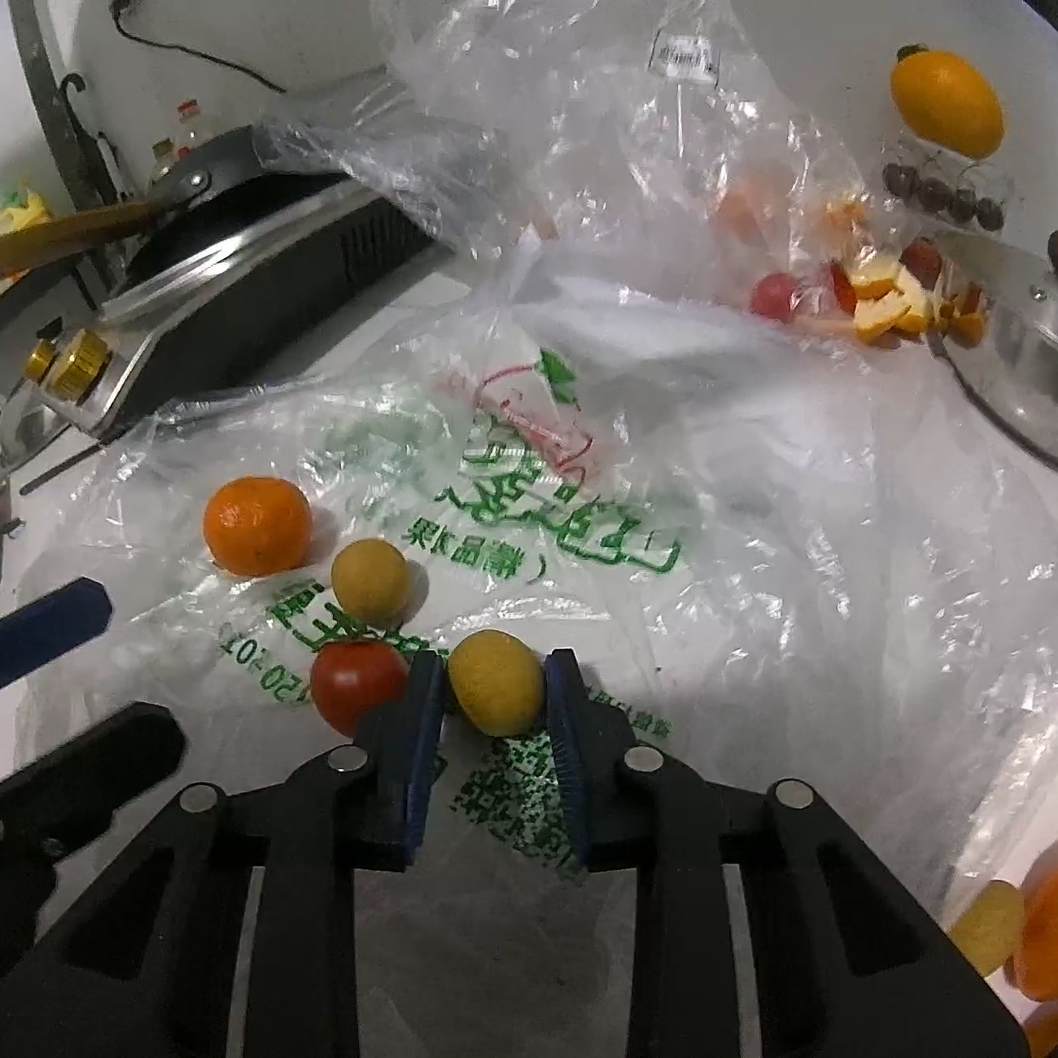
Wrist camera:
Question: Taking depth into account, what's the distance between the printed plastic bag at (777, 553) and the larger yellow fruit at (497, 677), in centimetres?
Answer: 8.2 cm

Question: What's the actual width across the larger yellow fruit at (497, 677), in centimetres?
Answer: 2.1 cm

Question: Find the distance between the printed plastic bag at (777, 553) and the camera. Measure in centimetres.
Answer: 12.1 cm

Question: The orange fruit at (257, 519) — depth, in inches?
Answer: 6.2 in

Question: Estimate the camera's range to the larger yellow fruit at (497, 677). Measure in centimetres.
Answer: 11.2 cm

